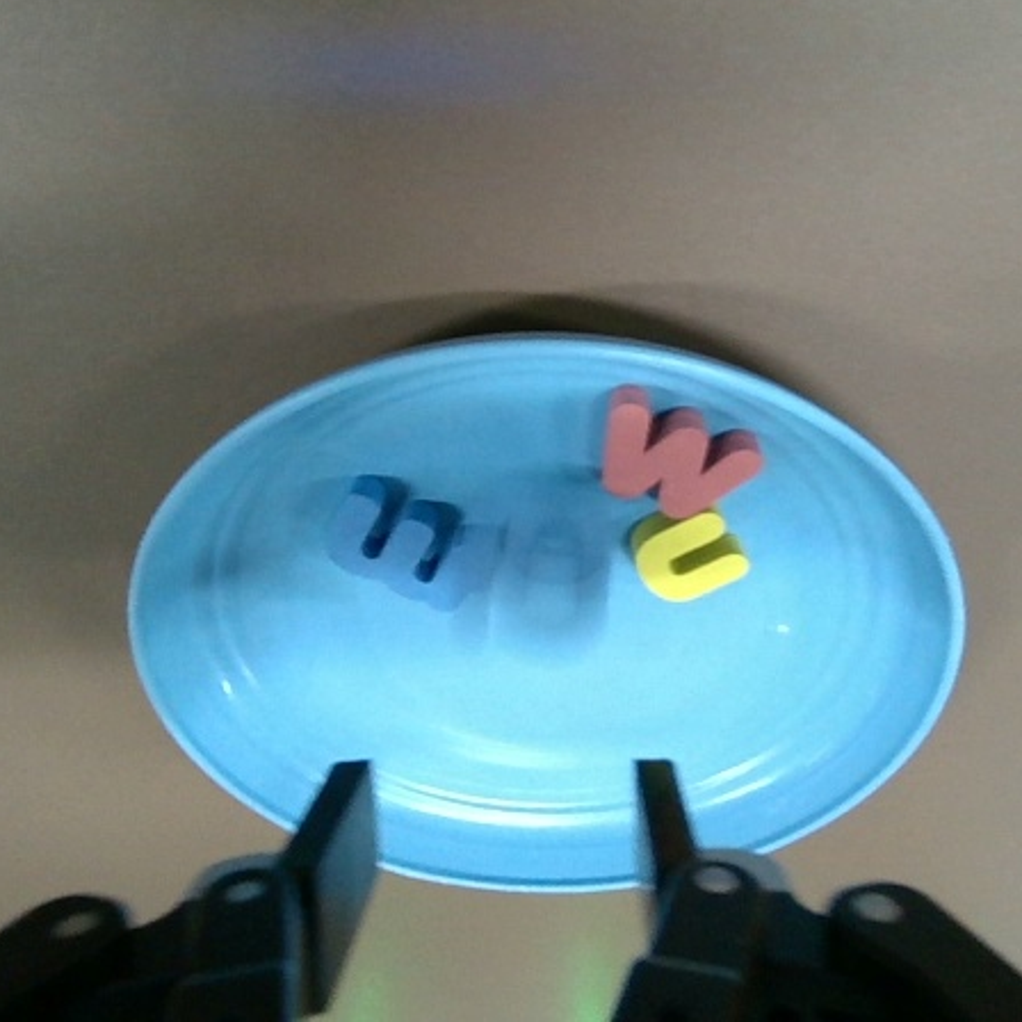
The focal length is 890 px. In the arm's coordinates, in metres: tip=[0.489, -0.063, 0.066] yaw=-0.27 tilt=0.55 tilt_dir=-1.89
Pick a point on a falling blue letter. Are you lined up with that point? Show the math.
Falling blue letter: at (534, 589)
Going straight down, the gripper lands at: (521, 555)
Gap right in the picture ≈ 0.003 m
Gap up in the picture ≈ -0.013 m
Picture right, in the arm's axes = (cos(yaw), sin(yaw)) = (cos(-0.27), sin(-0.27)) = (0.964, -0.267)
Picture up, in the arm's axes = (-sin(yaw), cos(yaw)) = (0.267, 0.964)
Move = gap right × picture right + gap up × picture up = 0.003 × (0.964, -0.267) + (-0.013) × (0.267, 0.964) = (-0.001, -0.013) m
Target = tip + move = (0.489, -0.063) + (-0.001, -0.013) = (0.488, -0.076) m
Distance to move = √((-0.001)² + (-0.013)²) = 0.013 m
Lined up (within 0.02 m)? 0.013 < 0.02, so yes
